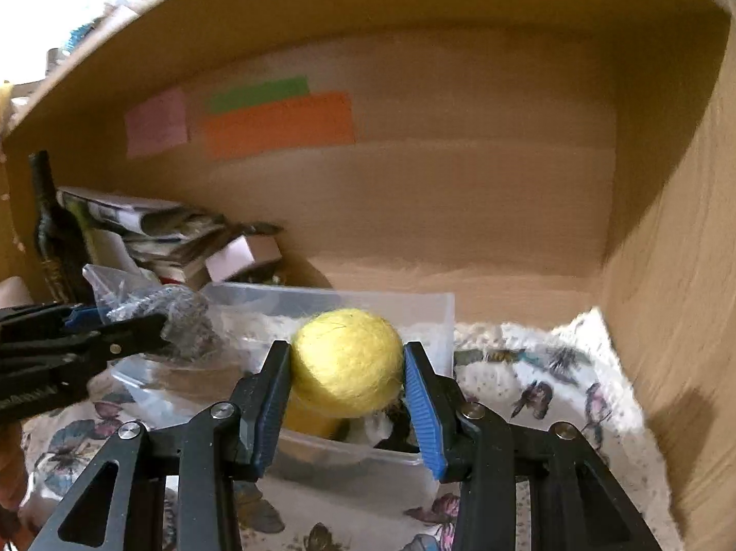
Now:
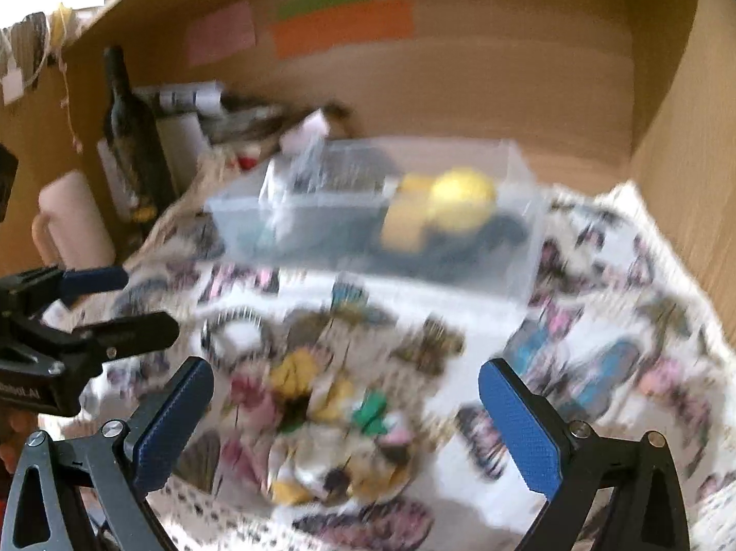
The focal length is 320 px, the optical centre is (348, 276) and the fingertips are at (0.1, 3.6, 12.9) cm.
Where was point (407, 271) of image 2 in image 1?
[302, 477]
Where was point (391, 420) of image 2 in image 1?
out of view
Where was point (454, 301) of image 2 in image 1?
[345, 511]
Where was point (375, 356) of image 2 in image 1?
out of view
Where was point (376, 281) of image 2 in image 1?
[270, 483]
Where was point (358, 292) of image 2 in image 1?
[252, 489]
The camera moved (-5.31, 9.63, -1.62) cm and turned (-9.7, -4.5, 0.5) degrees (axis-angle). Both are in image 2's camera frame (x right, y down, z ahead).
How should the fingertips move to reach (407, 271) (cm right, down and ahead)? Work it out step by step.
Match in image 1: (302, 477)
Lens distortion: too large to triangulate
Estimated depth ≈ 20.4 cm
Right of the camera = (x - centre x) × depth / focal length = (407 - 348) × 20.4 / 320 = 3.8 cm
Down from the camera = (y - centre y) × depth / focal length = (271 - 276) × 20.4 / 320 = -0.3 cm
Offset = (right, down, depth) - fingertips = (3.8, -0.3, 20.4) - (0.1, 3.6, 12.9) = (3.7, -3.9, 7.5) cm
Between the fingers? no
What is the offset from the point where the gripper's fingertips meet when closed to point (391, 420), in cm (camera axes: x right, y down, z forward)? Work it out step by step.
Match in image 1: out of view, so can't triangulate
Estimated depth ≈ 12.1 cm
Right of the camera ≈ 1.8 cm
Down from the camera ≈ 5.9 cm
Offset = (right, down, depth) - fingertips = (1.8, 5.9, 12.1) - (0.1, 3.6, 12.9) = (1.7, 2.3, -0.8) cm
Between the fingers? no
